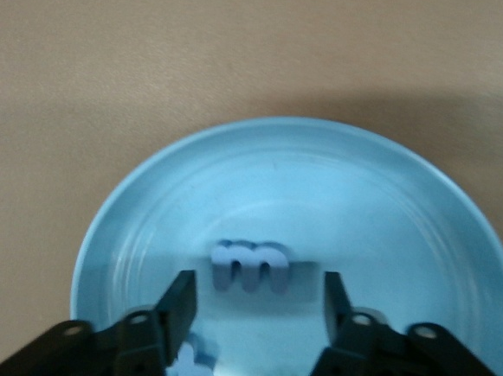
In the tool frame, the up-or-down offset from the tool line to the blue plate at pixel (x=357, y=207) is 46 mm up.
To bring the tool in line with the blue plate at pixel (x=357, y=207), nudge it right.
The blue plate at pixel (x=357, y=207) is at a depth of 158 mm.
